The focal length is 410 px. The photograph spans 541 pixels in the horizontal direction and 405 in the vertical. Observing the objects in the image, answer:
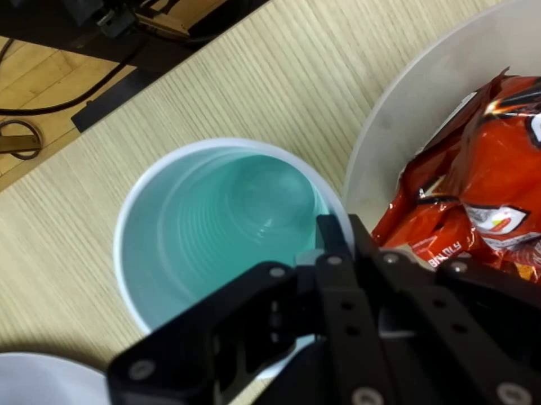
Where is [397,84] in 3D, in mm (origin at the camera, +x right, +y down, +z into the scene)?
(81, -76, 266)

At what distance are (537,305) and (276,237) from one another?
177 millimetres

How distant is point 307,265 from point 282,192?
135mm

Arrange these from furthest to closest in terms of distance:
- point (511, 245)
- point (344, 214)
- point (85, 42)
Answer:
point (85, 42) > point (511, 245) > point (344, 214)

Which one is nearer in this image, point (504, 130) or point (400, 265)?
point (400, 265)

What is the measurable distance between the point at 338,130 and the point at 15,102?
1071mm

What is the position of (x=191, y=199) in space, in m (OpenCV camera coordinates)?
(-0.043, -0.001, 0.223)

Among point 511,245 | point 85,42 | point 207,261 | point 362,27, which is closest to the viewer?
point 511,245

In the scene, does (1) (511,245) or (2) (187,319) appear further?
(1) (511,245)

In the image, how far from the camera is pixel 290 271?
122 mm

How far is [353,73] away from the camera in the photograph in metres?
0.267

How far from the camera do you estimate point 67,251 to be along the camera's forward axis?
312 mm

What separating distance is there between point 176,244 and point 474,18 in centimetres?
22.2

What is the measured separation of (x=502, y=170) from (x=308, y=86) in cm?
13.9

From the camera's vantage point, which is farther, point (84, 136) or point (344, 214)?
point (84, 136)

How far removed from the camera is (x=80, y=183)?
0.985 ft

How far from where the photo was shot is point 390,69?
0.265m

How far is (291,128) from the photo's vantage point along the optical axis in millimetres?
277

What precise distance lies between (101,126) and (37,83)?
921mm

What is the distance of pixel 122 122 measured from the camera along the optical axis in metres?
0.288

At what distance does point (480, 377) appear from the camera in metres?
0.074

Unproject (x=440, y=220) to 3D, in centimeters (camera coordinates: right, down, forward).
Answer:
(9.4, 1.0, 23.0)

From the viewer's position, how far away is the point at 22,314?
329 millimetres
